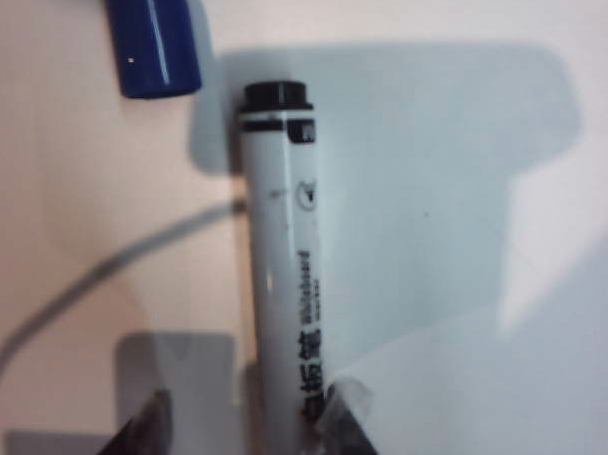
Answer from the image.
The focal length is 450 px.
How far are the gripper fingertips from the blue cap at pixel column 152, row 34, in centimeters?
7.5 cm
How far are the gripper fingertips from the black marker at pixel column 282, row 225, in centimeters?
3.5 cm
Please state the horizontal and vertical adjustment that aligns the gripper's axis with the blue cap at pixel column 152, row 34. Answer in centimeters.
left by 1.9 cm, then up by 6.5 cm
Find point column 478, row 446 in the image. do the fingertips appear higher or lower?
higher
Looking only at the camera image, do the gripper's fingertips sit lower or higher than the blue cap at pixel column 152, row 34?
lower
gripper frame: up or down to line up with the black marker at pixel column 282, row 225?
up
